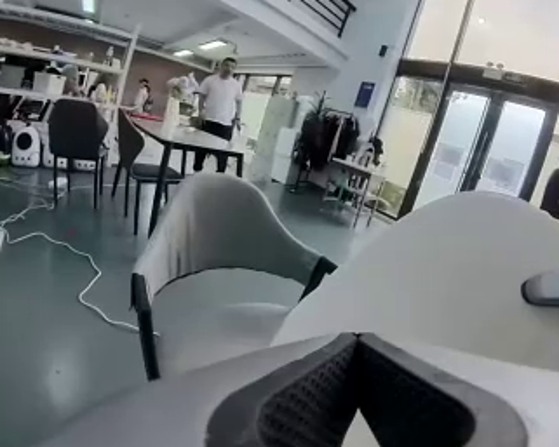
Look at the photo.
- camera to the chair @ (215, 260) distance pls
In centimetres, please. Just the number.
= 77.3
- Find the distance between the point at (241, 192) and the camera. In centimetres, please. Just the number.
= 78.2
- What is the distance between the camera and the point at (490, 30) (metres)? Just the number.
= 2.460
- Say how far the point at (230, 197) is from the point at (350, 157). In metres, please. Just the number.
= 3.388
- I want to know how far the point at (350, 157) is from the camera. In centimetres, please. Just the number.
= 379.9
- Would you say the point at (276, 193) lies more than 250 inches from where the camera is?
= Nope.
